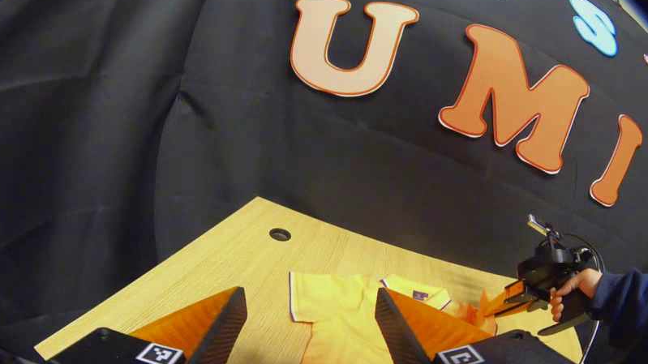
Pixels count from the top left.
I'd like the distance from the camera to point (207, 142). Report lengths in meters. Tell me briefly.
In this image, the depth of point (207, 142) is roughly 0.746 meters.
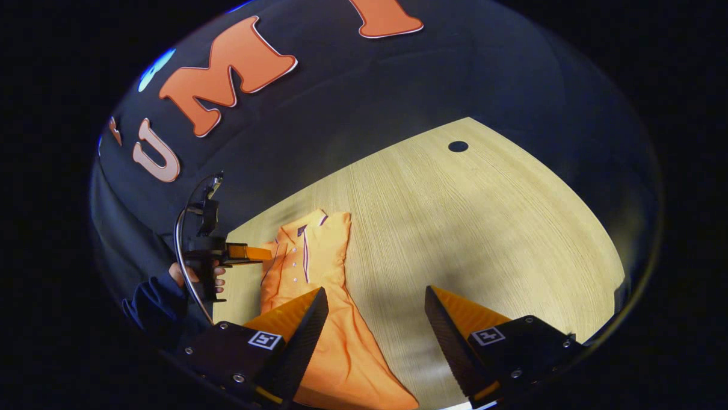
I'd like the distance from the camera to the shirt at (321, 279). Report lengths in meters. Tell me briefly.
In this image, the depth of the shirt at (321, 279) is roughly 0.346 meters.
